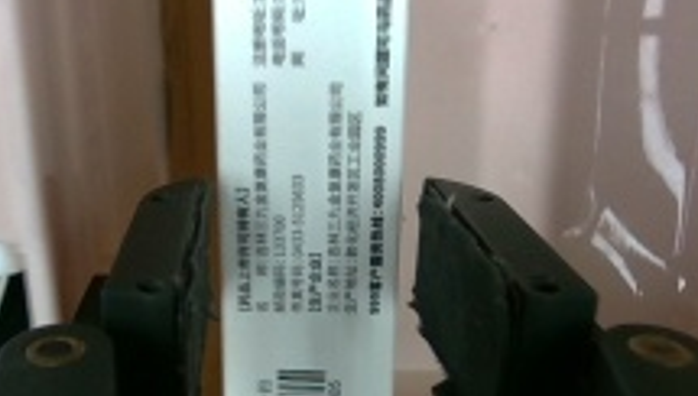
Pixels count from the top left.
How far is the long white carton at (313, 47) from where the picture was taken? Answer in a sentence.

The depth is 10.3 centimetres.

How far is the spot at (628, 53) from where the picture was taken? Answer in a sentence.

The depth is 20.1 centimetres.

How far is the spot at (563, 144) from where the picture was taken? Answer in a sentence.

The depth is 20.7 centimetres.

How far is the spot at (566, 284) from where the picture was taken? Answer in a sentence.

The depth is 7.9 centimetres.

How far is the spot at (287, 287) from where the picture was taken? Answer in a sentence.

The depth is 11.3 centimetres.

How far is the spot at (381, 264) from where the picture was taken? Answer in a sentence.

The depth is 11.0 centimetres.

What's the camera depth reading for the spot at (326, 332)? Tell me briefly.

About 11.6 centimetres.

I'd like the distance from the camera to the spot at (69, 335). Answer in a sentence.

The spot at (69, 335) sits about 6.8 centimetres away.

